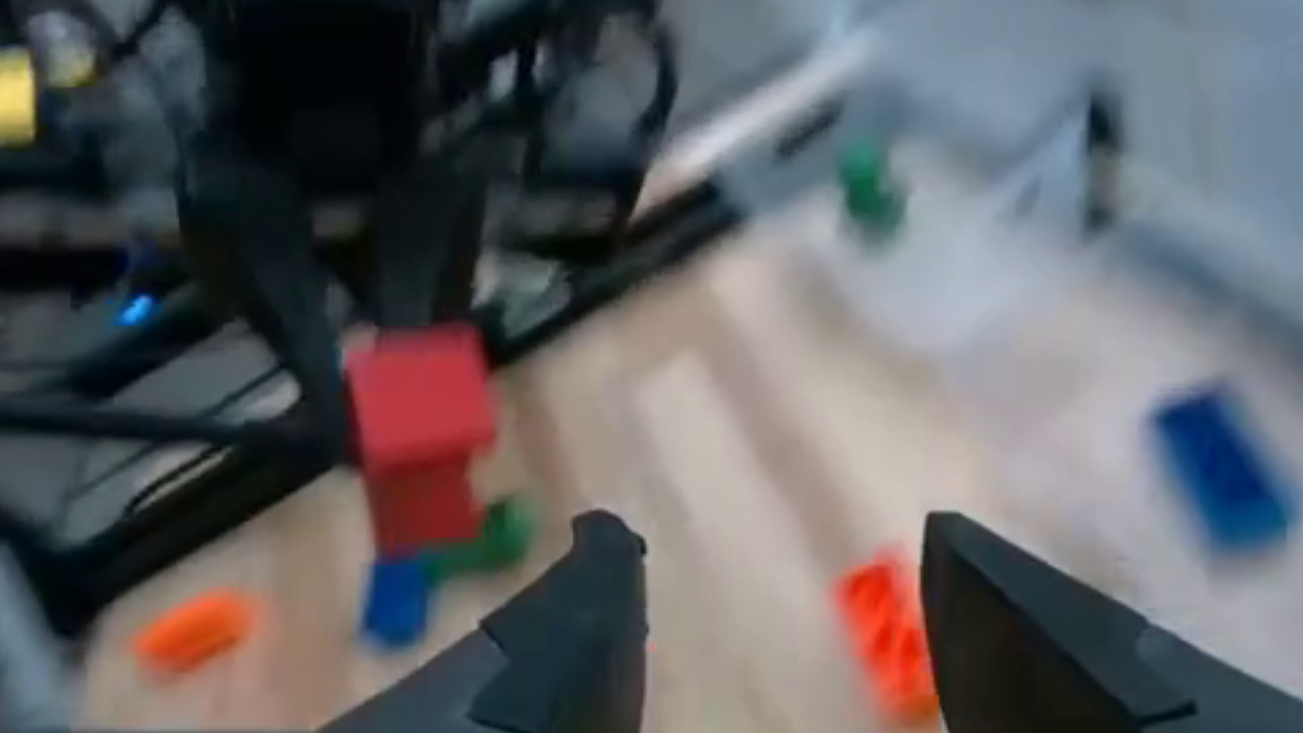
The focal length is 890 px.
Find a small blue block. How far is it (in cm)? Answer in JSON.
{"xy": [1241, 500], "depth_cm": 32.3}
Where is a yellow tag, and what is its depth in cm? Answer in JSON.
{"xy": [1, 118], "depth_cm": 20.8}
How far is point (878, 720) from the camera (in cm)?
35.5
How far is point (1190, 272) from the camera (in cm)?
43.0
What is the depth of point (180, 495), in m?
0.720
